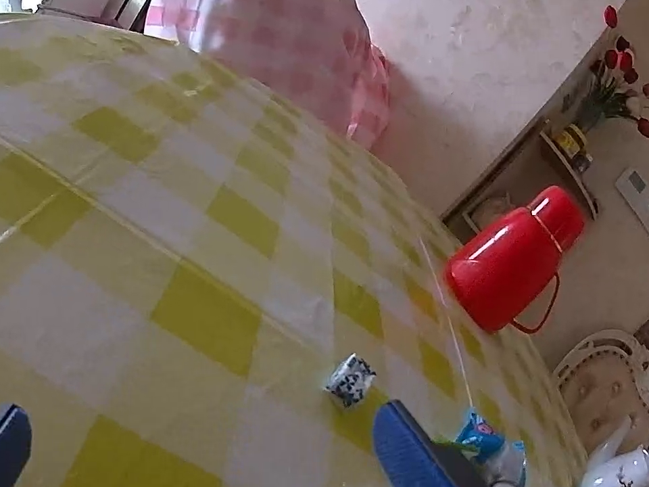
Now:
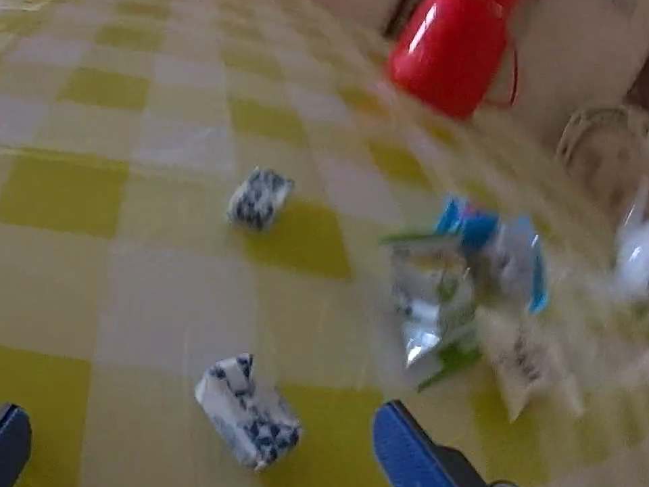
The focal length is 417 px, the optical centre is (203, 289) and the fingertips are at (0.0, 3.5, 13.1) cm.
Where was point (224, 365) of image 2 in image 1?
out of view
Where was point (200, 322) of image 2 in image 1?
[298, 470]
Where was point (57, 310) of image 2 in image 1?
[201, 427]
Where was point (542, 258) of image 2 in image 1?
[525, 478]
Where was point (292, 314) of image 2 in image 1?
[355, 481]
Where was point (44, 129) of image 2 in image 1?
[198, 242]
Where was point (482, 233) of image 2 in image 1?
[491, 449]
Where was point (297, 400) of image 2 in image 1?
out of view
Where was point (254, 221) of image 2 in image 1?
[345, 399]
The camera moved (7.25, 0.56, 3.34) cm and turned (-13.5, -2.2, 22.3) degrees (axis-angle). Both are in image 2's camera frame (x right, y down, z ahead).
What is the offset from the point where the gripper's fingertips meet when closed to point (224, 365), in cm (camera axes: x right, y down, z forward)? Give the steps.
Same point in image 1: out of view, so can't triangulate
Depth ≈ 13.2 cm
Right of the camera = (x − centre x) × depth / focal length = (224 − 203) × 13.2 / 417 = 0.7 cm
Down from the camera = (y − centre y) × depth / focal length = (365 − 289) × 13.2 / 417 = 2.4 cm
Offset = (right, down, depth) − fingertips = (0.7, 2.4, 13.2) − (0.0, 3.5, 13.1) = (0.7, -1.1, 0.1) cm
If I closed now, would that point be between the fingertips? yes
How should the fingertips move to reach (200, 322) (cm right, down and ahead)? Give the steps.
Same point in image 1: (298, 470)
Lens distortion: too large to triangulate
Depth ≈ 15.7 cm
Right of the camera = (x − centre x) × depth / focal length = (200 − 203) × 15.7 / 417 = -0.1 cm
Down from the camera = (y − centre y) × depth / focal length = (322 − 289) × 15.7 / 417 = 1.2 cm
Offset = (right, down, depth) − fingertips = (-0.1, 1.2, 15.7) − (0.0, 3.5, 13.1) = (-0.1, -2.3, 2.6) cm
If I closed now, would that point be between the fingertips? no
